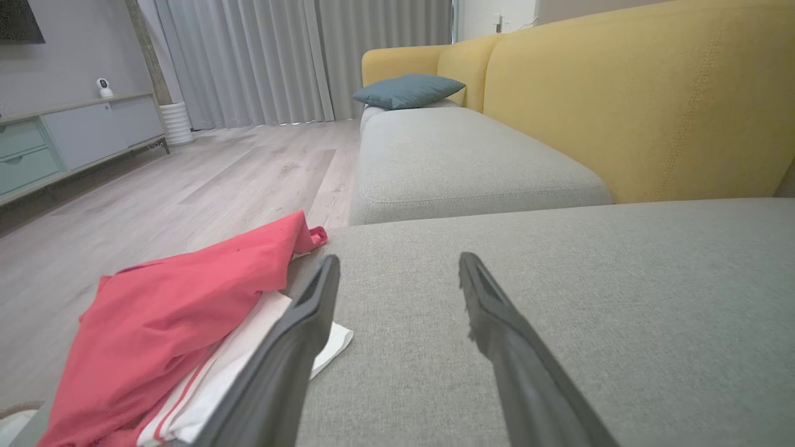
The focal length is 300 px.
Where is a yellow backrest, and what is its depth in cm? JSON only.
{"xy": [649, 87], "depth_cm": 56.5}
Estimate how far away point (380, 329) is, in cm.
25.9
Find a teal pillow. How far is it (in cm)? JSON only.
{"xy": [412, 90], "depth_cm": 158.5}
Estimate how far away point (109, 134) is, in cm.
194.9
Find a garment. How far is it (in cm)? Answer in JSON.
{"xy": [177, 300], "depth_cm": 23.8}
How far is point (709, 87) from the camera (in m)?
0.484
